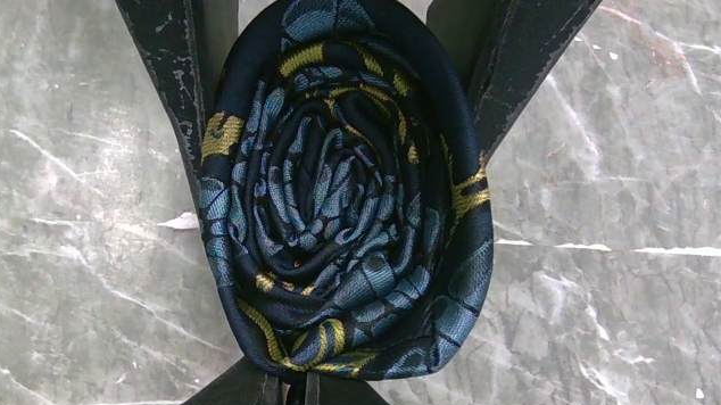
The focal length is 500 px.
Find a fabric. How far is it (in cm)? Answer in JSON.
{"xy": [346, 216], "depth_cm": 11.0}
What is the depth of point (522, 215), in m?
0.239
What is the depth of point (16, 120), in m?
0.225
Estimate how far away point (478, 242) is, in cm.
9.3
